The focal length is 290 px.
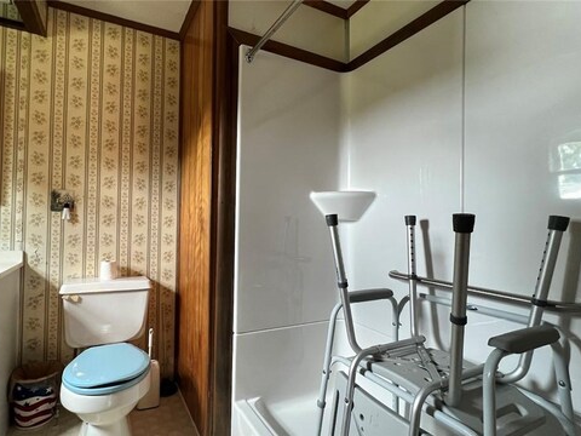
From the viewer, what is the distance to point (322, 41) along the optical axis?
1626mm

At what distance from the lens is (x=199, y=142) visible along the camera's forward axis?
1.48m

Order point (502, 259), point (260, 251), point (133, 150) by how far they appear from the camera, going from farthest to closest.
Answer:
point (133, 150) > point (260, 251) > point (502, 259)

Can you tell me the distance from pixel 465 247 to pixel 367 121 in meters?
0.99

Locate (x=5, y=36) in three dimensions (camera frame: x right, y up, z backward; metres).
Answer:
(-1.56, 0.99, -1.40)

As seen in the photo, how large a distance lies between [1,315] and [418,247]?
1925 mm

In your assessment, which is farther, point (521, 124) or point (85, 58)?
point (85, 58)

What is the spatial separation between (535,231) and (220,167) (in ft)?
3.76

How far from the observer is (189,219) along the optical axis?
161 centimetres

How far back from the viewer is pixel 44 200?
149cm

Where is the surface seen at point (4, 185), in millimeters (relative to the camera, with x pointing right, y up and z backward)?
(-1565, 175, -1397)

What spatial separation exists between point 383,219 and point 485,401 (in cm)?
87

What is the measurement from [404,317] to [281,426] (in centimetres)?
73

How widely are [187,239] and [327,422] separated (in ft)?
3.81

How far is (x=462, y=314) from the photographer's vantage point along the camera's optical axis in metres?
0.77

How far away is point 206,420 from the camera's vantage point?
1.28 meters

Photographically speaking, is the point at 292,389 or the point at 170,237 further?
the point at 170,237

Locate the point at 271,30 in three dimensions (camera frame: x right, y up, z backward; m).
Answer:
(-0.08, 0.73, -1.13)

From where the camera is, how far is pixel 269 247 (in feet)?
4.60

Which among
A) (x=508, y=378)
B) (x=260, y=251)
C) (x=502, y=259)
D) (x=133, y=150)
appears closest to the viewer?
(x=508, y=378)

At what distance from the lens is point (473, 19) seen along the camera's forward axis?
119cm

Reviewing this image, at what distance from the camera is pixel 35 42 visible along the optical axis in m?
1.47

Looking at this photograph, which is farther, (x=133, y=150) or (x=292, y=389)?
(x=133, y=150)
